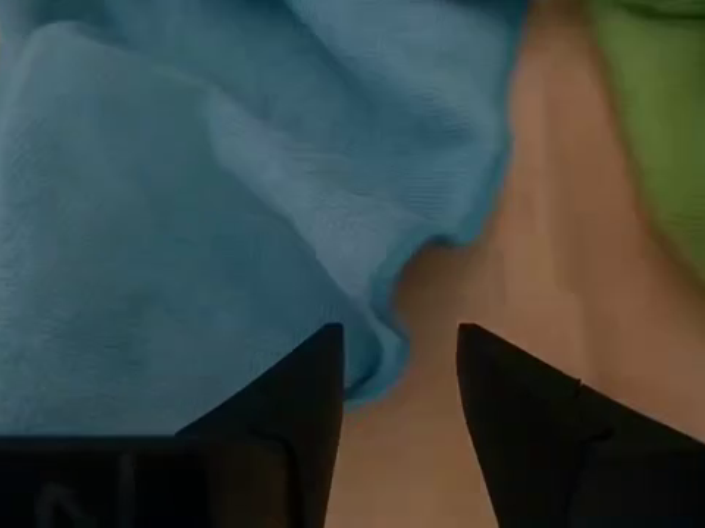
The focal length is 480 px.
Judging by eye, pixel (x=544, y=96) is 14.7 centimeters from the camera.
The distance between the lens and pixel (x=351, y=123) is 15.8 centimeters.
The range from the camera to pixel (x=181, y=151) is 16.4 centimeters.
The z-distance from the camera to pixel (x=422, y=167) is 14.7 centimeters.
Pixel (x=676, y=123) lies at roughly 12.5 centimeters from the camera.
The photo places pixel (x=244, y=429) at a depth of 6.1 centimeters.
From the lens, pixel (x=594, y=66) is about 14.5 centimeters away.
